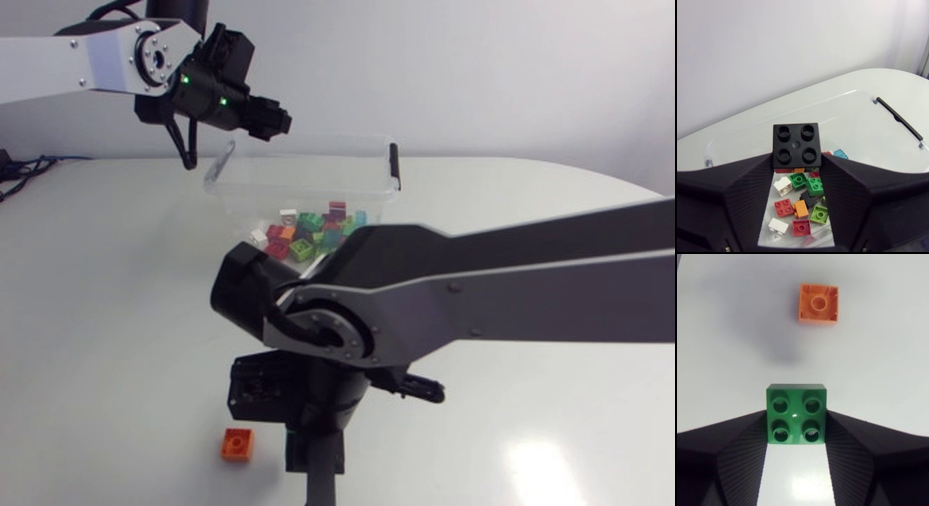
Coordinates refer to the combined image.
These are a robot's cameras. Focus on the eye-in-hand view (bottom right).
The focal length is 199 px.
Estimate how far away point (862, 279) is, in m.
0.18
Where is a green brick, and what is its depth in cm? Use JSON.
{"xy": [795, 413], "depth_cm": 9.7}
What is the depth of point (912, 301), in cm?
18.0
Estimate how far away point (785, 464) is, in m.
0.17
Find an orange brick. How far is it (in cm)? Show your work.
Pixel: (817, 304)
Opposite edges: (798, 304), (837, 304)
Size in the image = 837 − 798 = 39 px
Physical size ≈ 3.2 cm
Depth = focal length × physical size / size in the image = 199 × 3.2 / 39 = 16.3 cm
